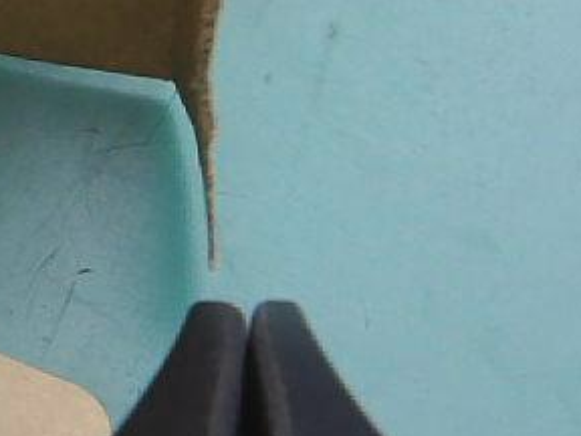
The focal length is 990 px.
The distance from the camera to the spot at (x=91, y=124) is 14.7 inches.
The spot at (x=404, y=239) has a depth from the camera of 14.9 inches.
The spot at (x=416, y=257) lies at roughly 14.8 inches from the camera.
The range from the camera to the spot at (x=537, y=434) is 14.2 inches.
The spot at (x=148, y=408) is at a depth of 3.7 inches.
